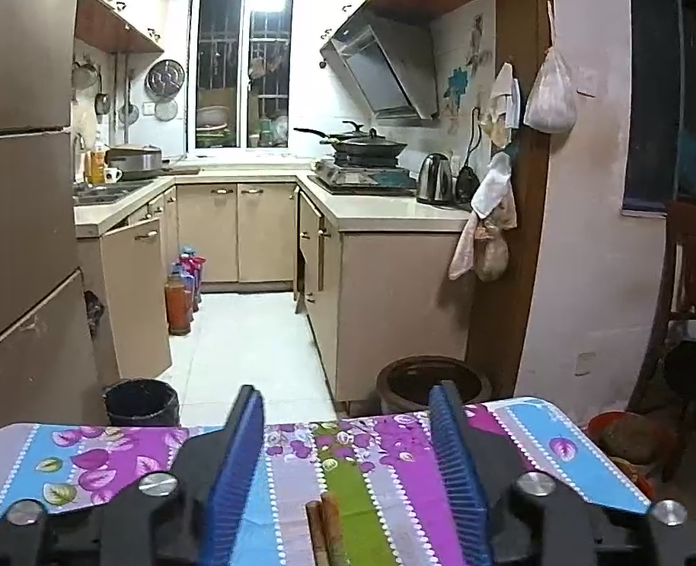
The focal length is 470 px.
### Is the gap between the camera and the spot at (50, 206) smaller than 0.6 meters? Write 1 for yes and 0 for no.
0

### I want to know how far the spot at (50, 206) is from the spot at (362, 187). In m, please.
1.44

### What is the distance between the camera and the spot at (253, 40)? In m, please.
3.08

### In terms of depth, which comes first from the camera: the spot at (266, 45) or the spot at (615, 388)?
spot at (615, 388)

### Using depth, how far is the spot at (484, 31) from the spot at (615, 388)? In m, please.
1.52

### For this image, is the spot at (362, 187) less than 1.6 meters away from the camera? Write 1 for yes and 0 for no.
0

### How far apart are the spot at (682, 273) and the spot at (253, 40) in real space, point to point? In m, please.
3.10

